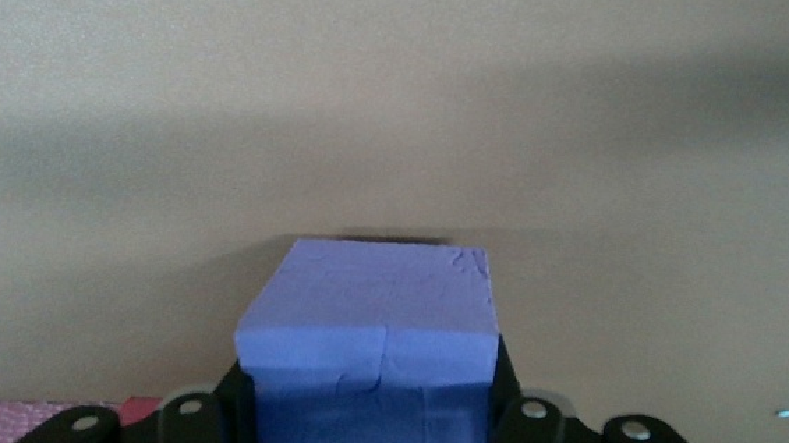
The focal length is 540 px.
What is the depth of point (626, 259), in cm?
20.6
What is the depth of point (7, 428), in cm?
20.2
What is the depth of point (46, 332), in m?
0.20
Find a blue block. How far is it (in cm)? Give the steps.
Position in the image: (367, 344)
Edge pixels: (243, 369), (494, 369)
Size in the image = 494 - 243 = 251 px
Physical size ≈ 6.0 cm
Distance = focal length · physical size / size in the image = 540 · 6.0 / 251 = 12.9 cm
